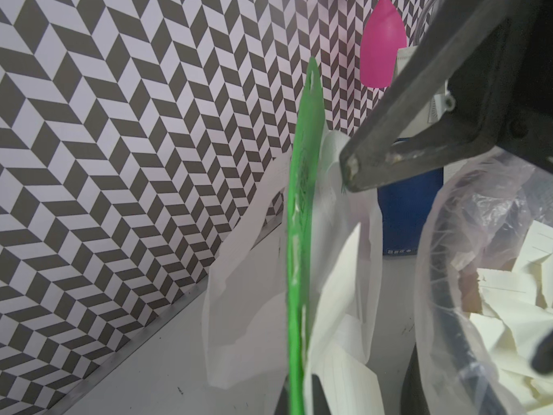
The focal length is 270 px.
(1) Figure out whether pixel (453, 408) or pixel (220, 67) is nearer the camera.
A. pixel (453, 408)
B. pixel (220, 67)
Solution: A
(2) how far away is pixel (216, 85) from the camera in this shot
A. 153.6 centimeters
B. 76.8 centimeters
C. 38.4 centimeters
D. 19.2 centimeters
Solution: C
(3) distance from camera to pixel (131, 112)?
A. 49.5 centimeters
B. 32.7 centimeters
Solution: B
(4) Pixel (87, 127) further away than pixel (156, 321)?
A. No
B. Yes
Solution: A
(5) How far does pixel (469, 36) lie from the point of view of this shot?
A. 1.9 centimeters
B. 4.7 centimeters
C. 7.5 centimeters
D. 3.0 centimeters
Solution: C
